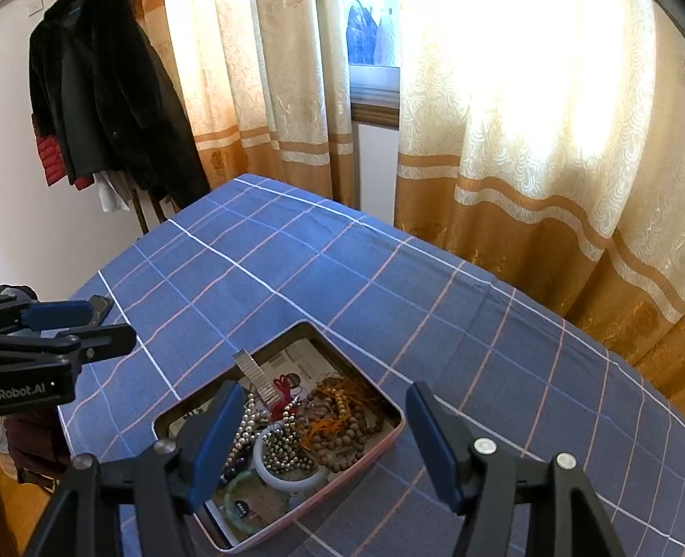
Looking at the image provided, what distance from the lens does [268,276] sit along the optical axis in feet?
1.376

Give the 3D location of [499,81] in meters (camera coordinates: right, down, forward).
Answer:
(0.318, -0.401, 0.450)

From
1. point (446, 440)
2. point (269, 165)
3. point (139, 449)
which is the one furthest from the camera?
point (269, 165)

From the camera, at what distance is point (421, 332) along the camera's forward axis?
0.348 metres

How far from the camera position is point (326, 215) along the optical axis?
513 millimetres

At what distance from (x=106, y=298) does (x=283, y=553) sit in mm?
475

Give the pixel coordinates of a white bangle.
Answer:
[280,475]

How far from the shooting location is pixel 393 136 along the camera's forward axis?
2.614ft

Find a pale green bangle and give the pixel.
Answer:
(250, 503)

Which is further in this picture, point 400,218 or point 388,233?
point 400,218

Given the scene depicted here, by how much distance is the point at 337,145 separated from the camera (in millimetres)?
833

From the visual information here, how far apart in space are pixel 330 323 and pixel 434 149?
55.0 centimetres

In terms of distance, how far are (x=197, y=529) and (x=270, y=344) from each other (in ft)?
0.693

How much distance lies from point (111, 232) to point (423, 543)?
162.8 centimetres

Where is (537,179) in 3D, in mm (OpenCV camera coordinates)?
(413, -219, 518)

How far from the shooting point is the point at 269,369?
0.316m

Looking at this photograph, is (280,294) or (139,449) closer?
(139,449)

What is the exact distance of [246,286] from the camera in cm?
40.9

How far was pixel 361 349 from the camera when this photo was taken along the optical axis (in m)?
0.336
